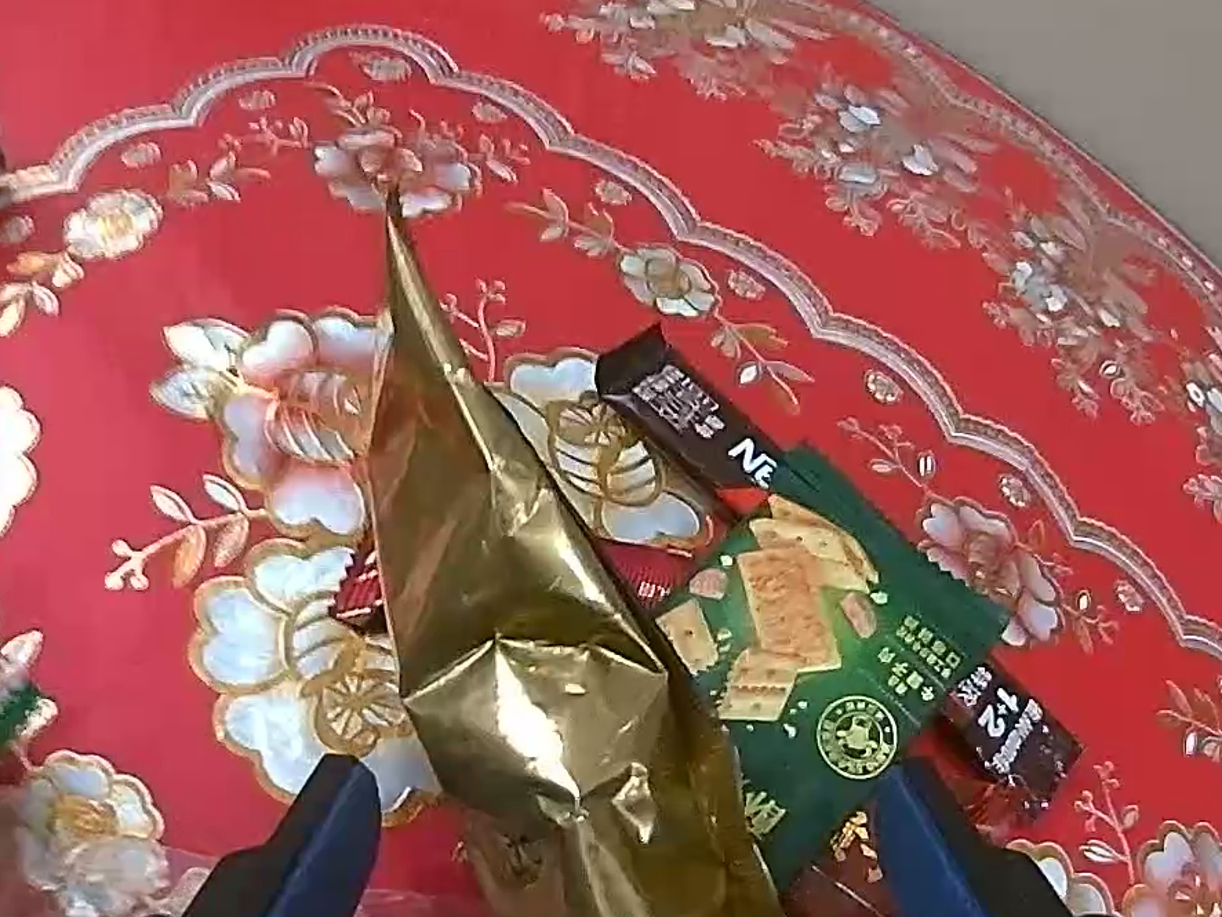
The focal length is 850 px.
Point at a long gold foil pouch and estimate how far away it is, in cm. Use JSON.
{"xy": [578, 754], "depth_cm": 10.5}
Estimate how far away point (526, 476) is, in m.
0.11
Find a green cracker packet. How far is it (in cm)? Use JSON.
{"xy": [802, 630], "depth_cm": 14.1}
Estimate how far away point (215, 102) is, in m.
0.22
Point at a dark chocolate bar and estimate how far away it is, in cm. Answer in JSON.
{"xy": [690, 418], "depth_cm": 19.3}
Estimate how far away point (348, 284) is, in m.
0.20
